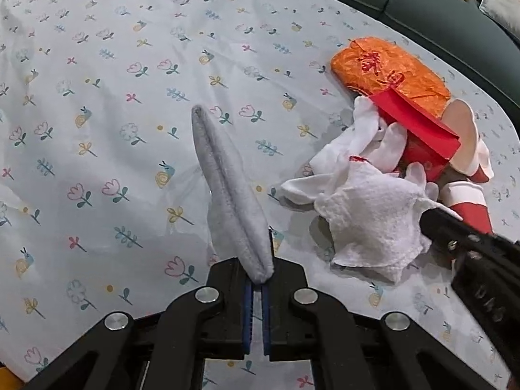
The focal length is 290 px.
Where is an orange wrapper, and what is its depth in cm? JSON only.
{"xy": [371, 65], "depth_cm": 29.6}
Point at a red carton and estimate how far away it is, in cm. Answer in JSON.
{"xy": [432, 145], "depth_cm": 20.9}
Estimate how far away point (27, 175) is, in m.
0.19
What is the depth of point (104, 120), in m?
0.23
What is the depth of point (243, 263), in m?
0.10
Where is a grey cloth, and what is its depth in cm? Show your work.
Pixel: (244, 220)
Opposite edges: (212, 200), (250, 185)
Span in the image = sqrt((250 - 212)**2 + (200 - 185)**2) = 41 px
Actual span ~ 1.4 cm
Distance from the camera = focal length * actual span / span in the image = 290 * 1.4 / 41 = 9.9 cm
